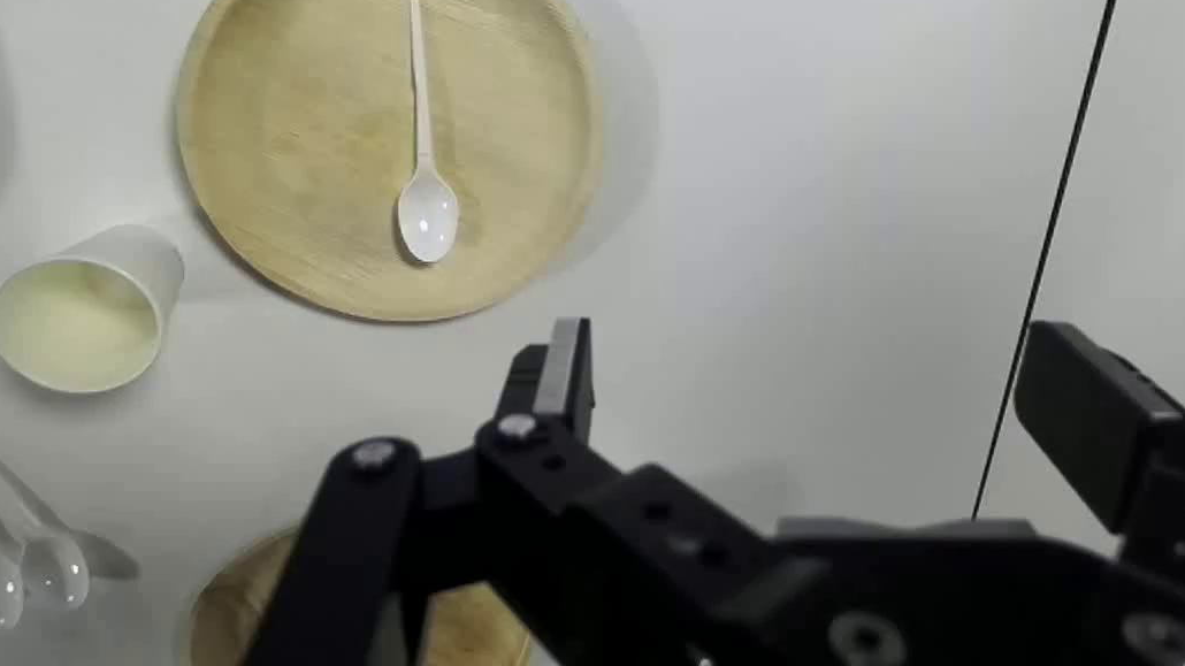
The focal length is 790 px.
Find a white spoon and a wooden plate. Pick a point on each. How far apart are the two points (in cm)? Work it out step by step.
White spoon: at (52, 564), depth ≈ 53.0 cm
Wooden plate: at (292, 83), depth ≈ 46.9 cm
Gap in the image plane ≈ 36.3 cm
Depth gap = 53.0 − 46.9 = 6.1 cm
Distance = √(gap in the image plane² + depth gap²) = √(36.3² + 6.1²) = 36.8 cm
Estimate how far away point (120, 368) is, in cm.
43.6
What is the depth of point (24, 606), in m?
0.55
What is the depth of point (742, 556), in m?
0.08
